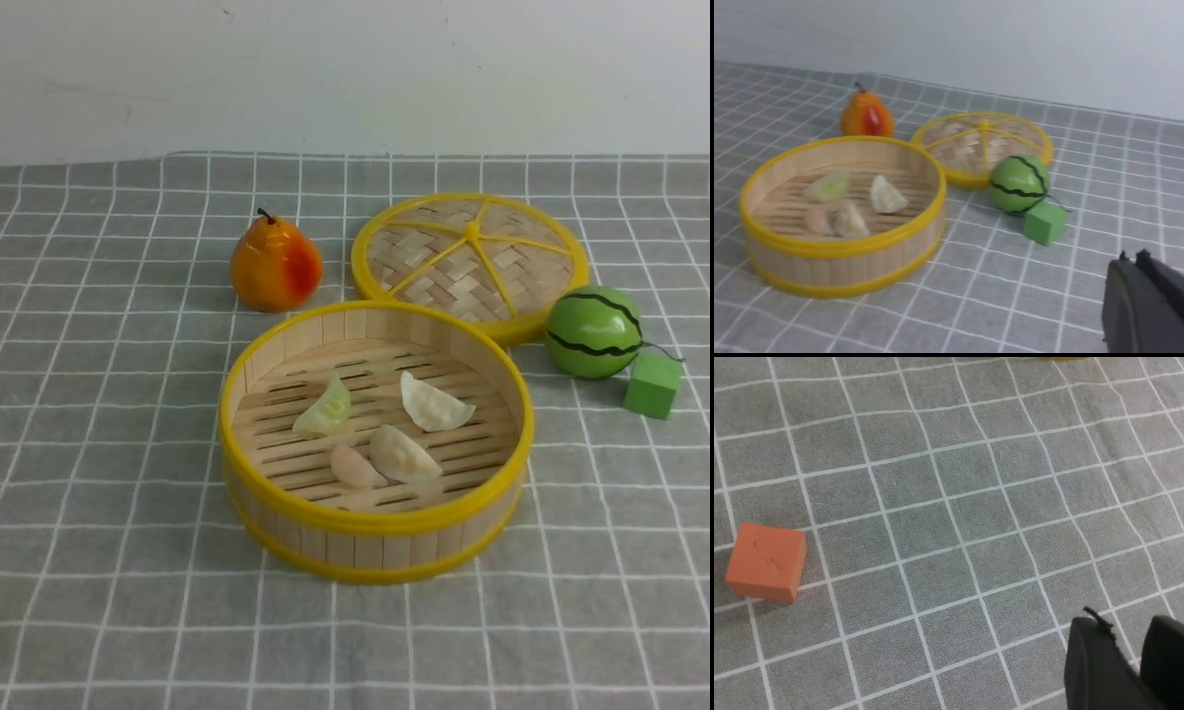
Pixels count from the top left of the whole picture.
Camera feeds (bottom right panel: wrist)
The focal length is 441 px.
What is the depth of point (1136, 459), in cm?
40.2
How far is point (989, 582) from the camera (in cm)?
31.9
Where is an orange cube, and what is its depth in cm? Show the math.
Pixel: (767, 562)
Edges: (761, 598), (771, 526)
Span in pixels = √((771 − 761)² + (598 − 526)²) = 73 px
Real span ≈ 4.4 cm
Depth = focal length × real span ÷ span in pixels = 441 × 4.4 ÷ 73 = 26.6 cm
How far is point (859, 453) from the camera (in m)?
0.332
